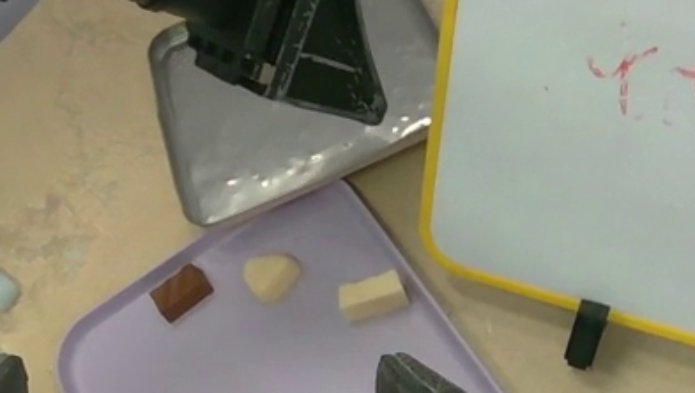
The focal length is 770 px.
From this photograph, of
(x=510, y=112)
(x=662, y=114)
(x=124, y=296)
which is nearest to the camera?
(x=662, y=114)

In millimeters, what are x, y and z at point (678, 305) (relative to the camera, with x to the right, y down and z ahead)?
(146, 50, 372)

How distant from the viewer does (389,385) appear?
0.141 metres

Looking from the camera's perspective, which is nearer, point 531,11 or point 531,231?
point 531,11

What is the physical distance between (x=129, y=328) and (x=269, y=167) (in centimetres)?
14.0

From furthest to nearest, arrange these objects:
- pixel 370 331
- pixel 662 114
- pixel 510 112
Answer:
pixel 370 331, pixel 510 112, pixel 662 114

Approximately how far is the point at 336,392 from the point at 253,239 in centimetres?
11.5

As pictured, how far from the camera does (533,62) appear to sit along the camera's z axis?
36.2 cm

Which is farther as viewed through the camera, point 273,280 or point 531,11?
point 273,280

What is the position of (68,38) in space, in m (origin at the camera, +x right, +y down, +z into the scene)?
(-0.233, -0.133, 0.630)

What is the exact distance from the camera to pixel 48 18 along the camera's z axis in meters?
0.649

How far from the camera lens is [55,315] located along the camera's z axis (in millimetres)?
497

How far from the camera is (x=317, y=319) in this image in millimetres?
447

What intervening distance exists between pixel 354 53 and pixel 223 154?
6.40 inches

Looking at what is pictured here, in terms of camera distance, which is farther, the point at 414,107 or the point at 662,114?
the point at 414,107

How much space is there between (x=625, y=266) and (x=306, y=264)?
0.175 meters

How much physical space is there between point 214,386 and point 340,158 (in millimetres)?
164

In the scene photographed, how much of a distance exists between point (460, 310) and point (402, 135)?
0.120 m

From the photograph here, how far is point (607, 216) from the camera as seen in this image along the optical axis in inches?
14.64

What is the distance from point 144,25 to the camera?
611 mm

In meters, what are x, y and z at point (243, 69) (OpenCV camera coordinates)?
(-0.048, -0.057, 0.355)

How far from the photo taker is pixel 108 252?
512 millimetres

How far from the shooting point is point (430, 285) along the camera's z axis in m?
0.445
